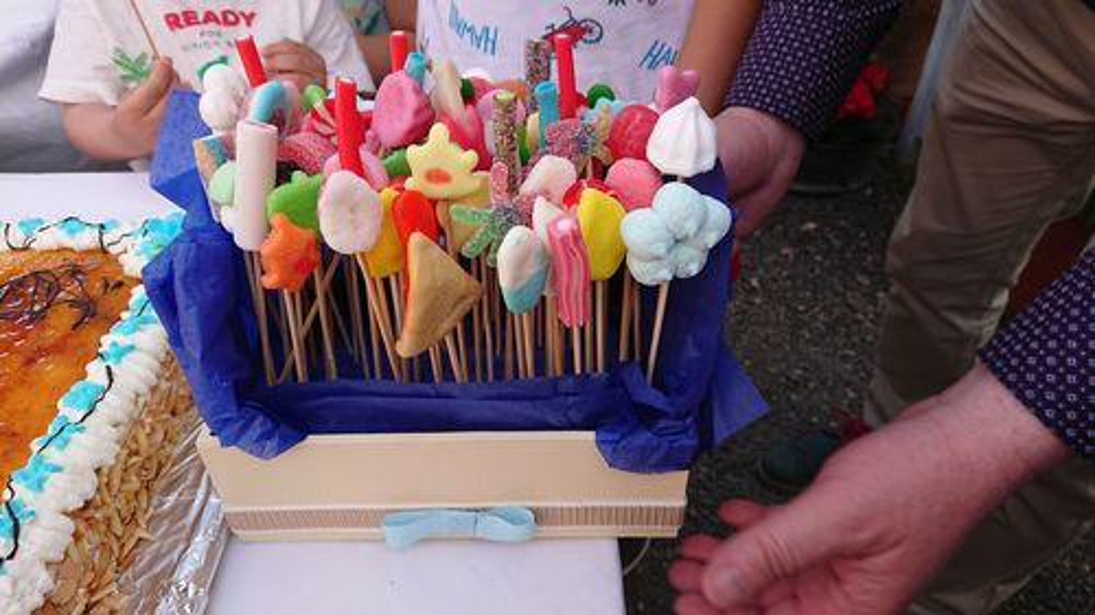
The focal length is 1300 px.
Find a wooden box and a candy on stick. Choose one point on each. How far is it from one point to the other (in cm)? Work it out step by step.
Wooden box: at (439, 480), depth ≈ 82.6 cm
Candy on stick: at (671, 244), depth ≈ 71.6 cm
Difference in the image plane ≈ 19.9 cm
Depth difference = 82.6 - 71.6 = 11.0 cm
Straight-line distance = √(difference in the image plane² + depth difference²) = √(19.9² + 11.0²) = 22.7 cm
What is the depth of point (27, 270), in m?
0.973
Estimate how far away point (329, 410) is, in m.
0.805
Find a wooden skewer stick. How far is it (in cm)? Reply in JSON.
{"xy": [261, 311], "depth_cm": 80.4}
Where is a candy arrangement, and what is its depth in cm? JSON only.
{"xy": [456, 217], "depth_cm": 73.4}
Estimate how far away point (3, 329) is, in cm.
91.3
